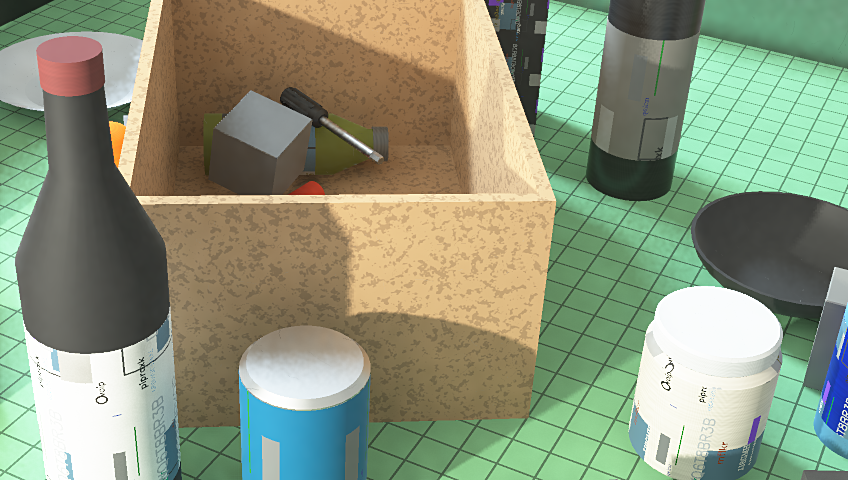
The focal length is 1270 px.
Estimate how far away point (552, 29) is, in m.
1.40
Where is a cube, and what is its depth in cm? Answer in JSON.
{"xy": [259, 147], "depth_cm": 97.4}
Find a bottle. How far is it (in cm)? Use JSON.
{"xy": [95, 293], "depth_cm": 62.9}
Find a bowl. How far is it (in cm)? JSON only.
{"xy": [774, 248], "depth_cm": 103.7}
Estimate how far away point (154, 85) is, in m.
0.90
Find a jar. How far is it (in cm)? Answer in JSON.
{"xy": [705, 384], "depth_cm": 75.9}
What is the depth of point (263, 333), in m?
0.79
